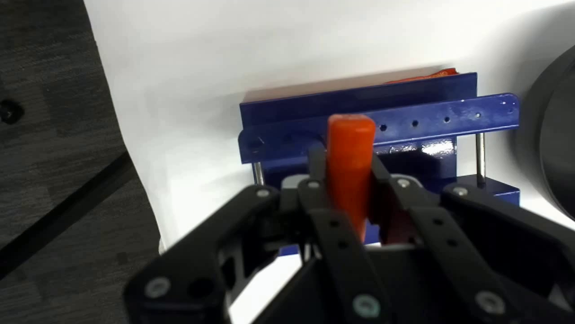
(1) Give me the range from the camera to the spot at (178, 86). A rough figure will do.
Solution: The spot at (178, 86) sits about 0.28 m away.
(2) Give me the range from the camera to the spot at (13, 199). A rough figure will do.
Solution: The spot at (13, 199) sits about 1.20 m away.
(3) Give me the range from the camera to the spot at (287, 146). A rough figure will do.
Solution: The spot at (287, 146) sits about 0.22 m away.
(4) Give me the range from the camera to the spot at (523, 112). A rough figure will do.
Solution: The spot at (523, 112) sits about 0.29 m away.
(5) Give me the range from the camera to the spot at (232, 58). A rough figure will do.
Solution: The spot at (232, 58) sits about 0.28 m away.
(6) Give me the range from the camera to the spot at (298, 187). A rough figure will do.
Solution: The spot at (298, 187) sits about 0.13 m away.
